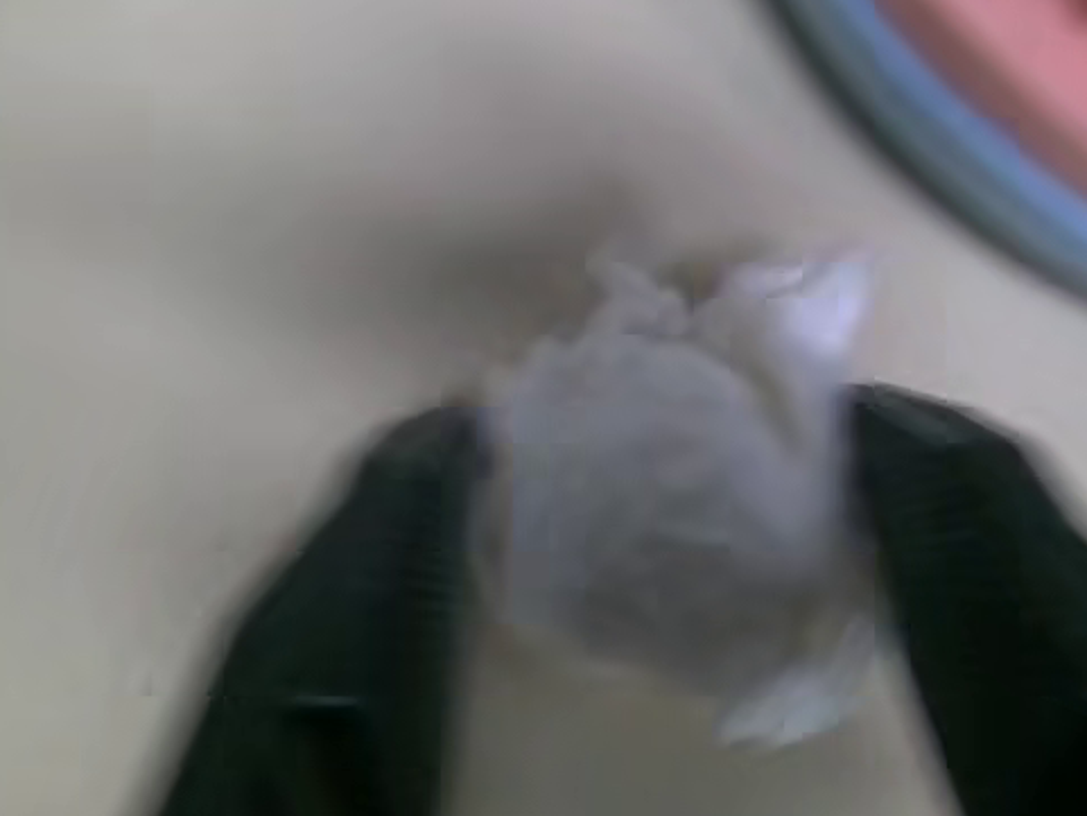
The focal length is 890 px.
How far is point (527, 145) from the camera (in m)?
0.137
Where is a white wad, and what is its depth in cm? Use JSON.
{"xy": [667, 541], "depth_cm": 8.7}
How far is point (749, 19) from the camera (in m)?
0.149
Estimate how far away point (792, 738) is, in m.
0.088
